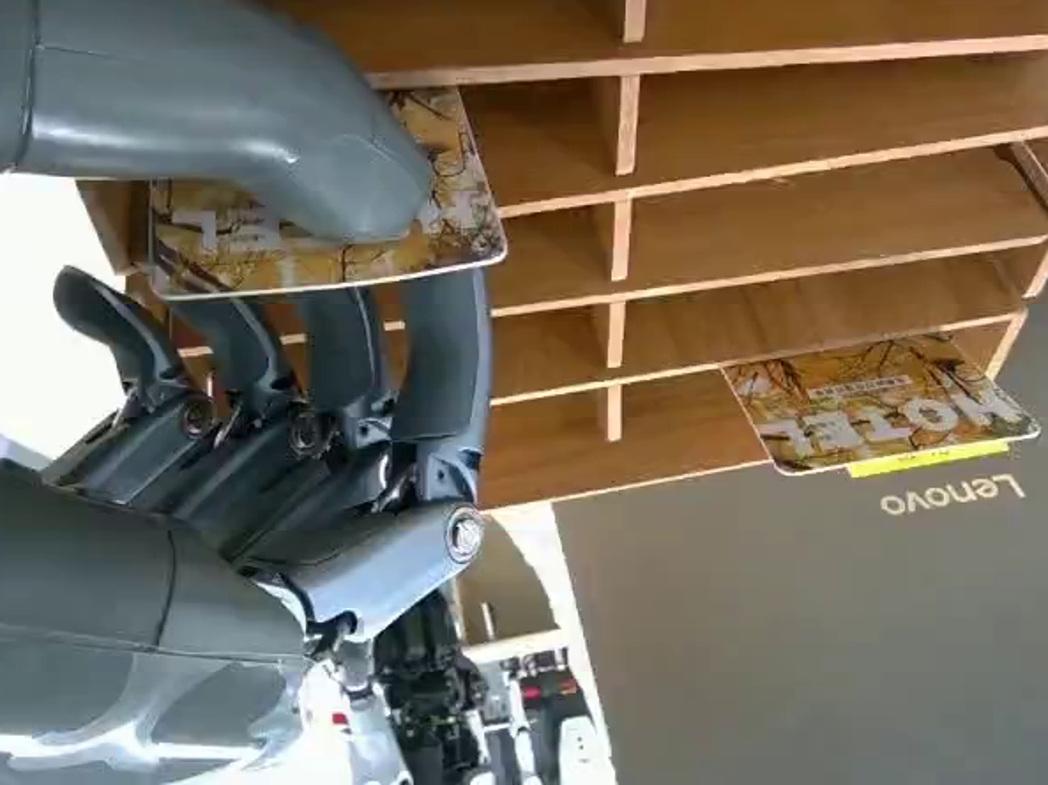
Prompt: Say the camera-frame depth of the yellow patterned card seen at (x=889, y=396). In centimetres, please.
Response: Depth: 17.8 cm.

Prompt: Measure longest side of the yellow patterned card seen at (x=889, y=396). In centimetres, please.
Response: Probably 5.4 cm.

